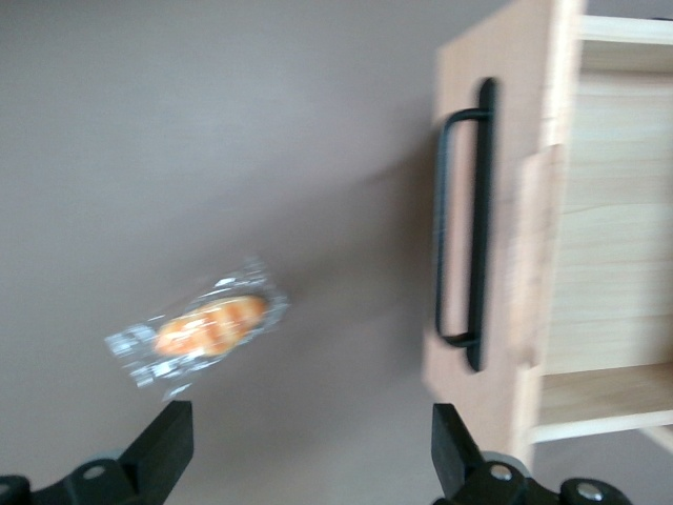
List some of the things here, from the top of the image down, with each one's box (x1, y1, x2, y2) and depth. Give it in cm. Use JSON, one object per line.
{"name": "wooden cabinet", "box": [424, 0, 673, 463], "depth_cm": 41.8}
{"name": "packaged bread", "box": [105, 261, 288, 401], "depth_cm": 47.3}

